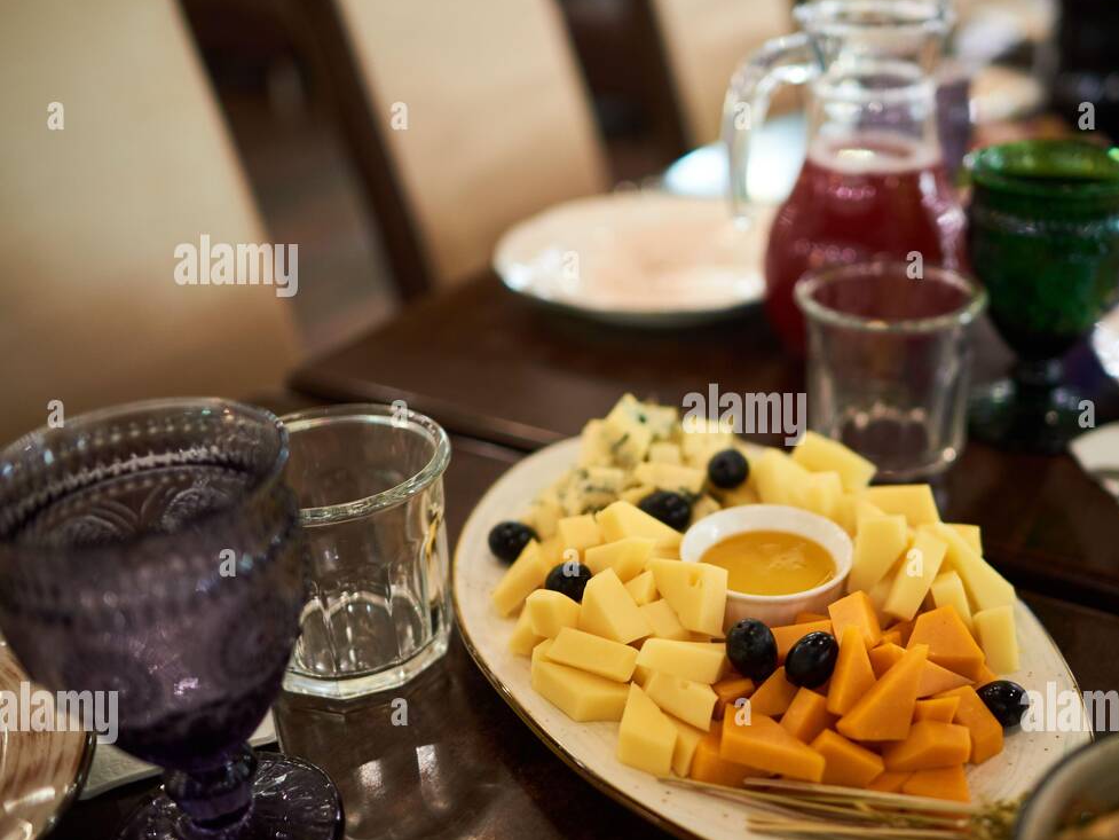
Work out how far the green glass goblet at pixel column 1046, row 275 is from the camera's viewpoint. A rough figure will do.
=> 89 cm.
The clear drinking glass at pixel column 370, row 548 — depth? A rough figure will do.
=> 71 cm.
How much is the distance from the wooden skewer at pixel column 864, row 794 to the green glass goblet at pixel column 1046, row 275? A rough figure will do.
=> 37 cm.
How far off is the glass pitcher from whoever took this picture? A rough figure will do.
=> 94 cm.
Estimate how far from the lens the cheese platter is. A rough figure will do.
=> 67 cm.
